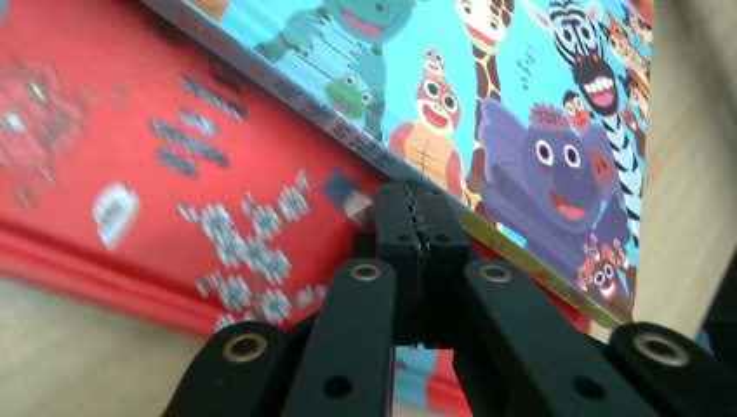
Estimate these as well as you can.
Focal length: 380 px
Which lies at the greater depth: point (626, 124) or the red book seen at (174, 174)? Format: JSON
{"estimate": "point (626, 124)"}

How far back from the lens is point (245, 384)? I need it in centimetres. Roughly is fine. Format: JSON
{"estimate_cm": 5}

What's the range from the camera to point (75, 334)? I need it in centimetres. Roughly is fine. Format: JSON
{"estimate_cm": 8}

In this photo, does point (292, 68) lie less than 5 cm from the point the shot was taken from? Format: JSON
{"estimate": false}

